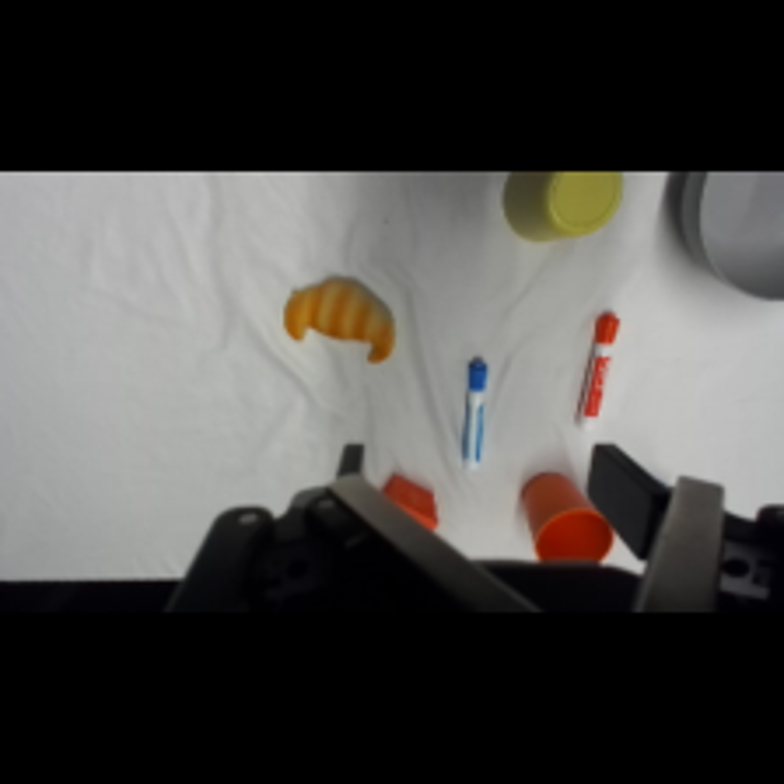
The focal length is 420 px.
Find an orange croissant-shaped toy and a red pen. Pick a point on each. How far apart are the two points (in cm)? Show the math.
Orange croissant-shaped toy: at (341, 309), depth ≈ 39.6 cm
Red pen: at (607, 323), depth ≈ 42.4 cm
Gap across the image ≈ 26.3 cm
Depth gap = 42.4 - 39.6 = 2.8 cm
Distance = √(gap across the image² + depth gap²) = √(26.3² + 2.8²) = 26.4 cm
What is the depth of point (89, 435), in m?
0.471
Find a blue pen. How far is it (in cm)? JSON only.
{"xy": [477, 372], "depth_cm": 44.1}
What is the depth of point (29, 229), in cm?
38.8
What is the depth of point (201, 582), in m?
0.081
